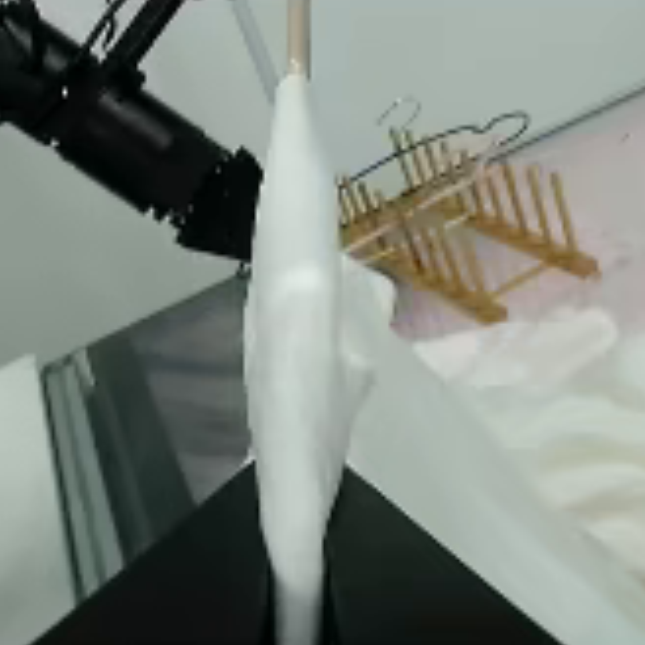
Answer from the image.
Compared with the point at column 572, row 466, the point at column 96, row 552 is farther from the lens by 9 in.
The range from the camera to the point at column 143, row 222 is 47 in.
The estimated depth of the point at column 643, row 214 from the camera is 39 in.
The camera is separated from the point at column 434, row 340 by 32 in.
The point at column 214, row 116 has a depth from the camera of 46 in.
